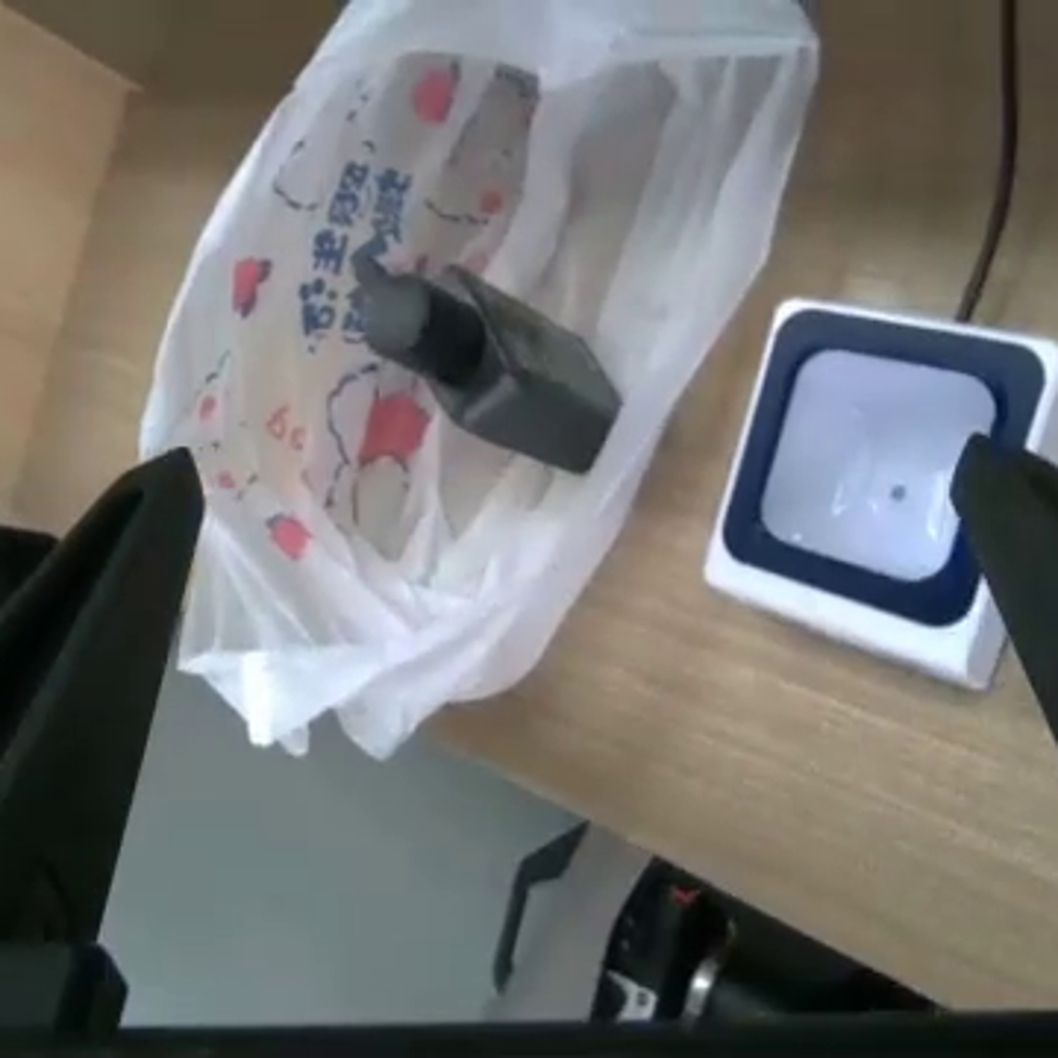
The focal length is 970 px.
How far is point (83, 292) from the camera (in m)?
0.65
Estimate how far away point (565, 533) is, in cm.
39.3
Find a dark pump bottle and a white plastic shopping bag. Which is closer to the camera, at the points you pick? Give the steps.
Dark pump bottle: at (512, 371), depth ≈ 35.6 cm
White plastic shopping bag: at (539, 142), depth ≈ 41.5 cm
Compare the depths: 35.6 < 41.5
Answer: dark pump bottle
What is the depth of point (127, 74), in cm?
66.2
